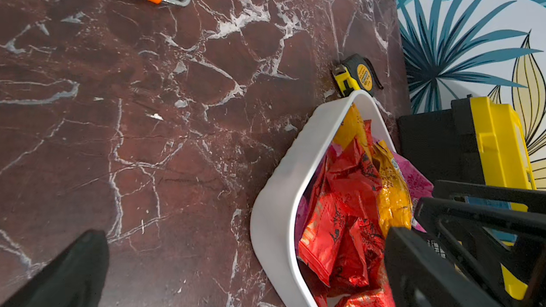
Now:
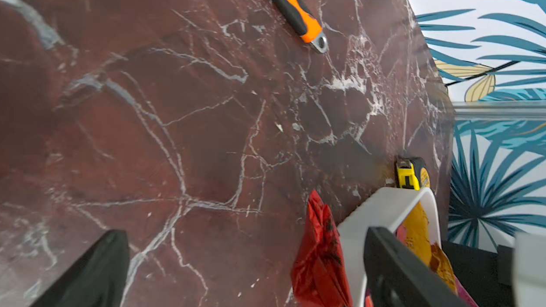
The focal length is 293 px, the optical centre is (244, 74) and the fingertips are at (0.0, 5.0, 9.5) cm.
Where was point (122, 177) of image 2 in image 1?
out of view
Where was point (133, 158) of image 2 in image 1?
out of view
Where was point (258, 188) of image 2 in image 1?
[150, 195]
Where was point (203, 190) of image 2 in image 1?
[62, 245]
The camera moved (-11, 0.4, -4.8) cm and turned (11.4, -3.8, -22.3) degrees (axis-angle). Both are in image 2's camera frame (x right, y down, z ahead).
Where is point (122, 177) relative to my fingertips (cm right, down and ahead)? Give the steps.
Same point in image 1: out of view, so can't triangulate
Estimated depth ≈ 18.5 cm
Right of the camera ≈ -7.7 cm
Down from the camera ≈ 6.1 cm
Offset = (right, down, depth) - fingertips = (-7.7, 6.1, 18.5) - (0.0, 5.0, 9.5) = (-7.7, 1.1, 9.0) cm
If I closed now, would that point be between the fingertips? no
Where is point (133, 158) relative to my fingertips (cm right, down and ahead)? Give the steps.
Same point in image 1: out of view, so can't triangulate
Estimated depth ≈ 19.0 cm
Right of the camera ≈ -7.2 cm
Down from the camera ≈ 5.1 cm
Offset = (right, down, depth) - fingertips = (-7.2, 5.1, 19.0) - (0.0, 5.0, 9.5) = (-7.2, 0.1, 9.5) cm
If I closed now, would that point be between the fingertips? no
